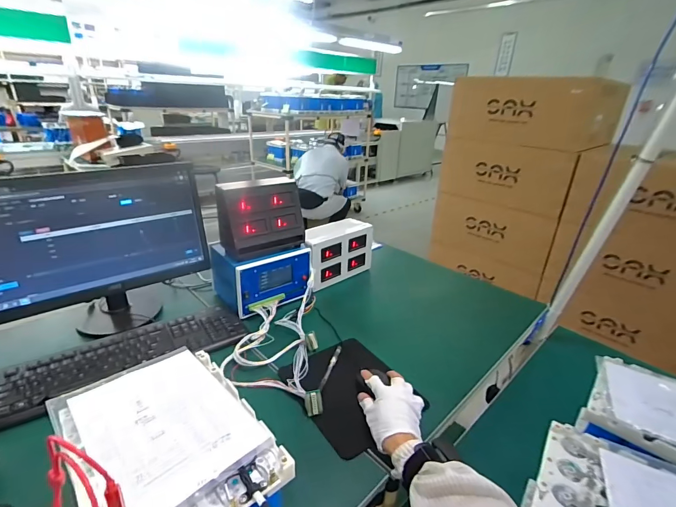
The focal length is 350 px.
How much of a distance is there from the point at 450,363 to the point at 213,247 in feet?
2.95

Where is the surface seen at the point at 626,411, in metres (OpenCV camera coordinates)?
(0.430, 0.234, 0.528)

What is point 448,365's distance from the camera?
4.166 ft

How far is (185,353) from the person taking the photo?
0.51 meters

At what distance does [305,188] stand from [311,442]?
229.6cm

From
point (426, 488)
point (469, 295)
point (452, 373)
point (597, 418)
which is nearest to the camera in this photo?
point (426, 488)

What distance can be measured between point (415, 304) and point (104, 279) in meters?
0.97

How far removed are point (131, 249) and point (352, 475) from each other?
666 millimetres

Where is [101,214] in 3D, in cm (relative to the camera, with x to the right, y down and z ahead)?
(-50.6, -8.4, 75.9)

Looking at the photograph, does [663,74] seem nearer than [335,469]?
No

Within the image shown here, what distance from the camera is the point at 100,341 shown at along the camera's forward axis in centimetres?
73.4

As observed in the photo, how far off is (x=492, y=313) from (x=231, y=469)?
942mm

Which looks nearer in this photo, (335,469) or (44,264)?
(335,469)

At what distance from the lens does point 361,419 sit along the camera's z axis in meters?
0.59

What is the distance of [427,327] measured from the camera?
1305mm

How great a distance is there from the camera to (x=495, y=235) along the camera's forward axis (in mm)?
1812

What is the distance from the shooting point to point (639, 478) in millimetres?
432

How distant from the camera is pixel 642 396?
1.819ft

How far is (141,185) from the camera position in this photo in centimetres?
79.4

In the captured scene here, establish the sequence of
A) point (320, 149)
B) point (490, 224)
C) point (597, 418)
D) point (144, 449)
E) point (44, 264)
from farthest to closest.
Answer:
point (320, 149)
point (490, 224)
point (44, 264)
point (597, 418)
point (144, 449)

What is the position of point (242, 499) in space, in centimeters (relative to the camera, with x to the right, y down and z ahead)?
(-9.3, 24.0, 34.6)

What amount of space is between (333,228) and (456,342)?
2.032ft

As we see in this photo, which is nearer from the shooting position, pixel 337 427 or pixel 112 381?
pixel 112 381
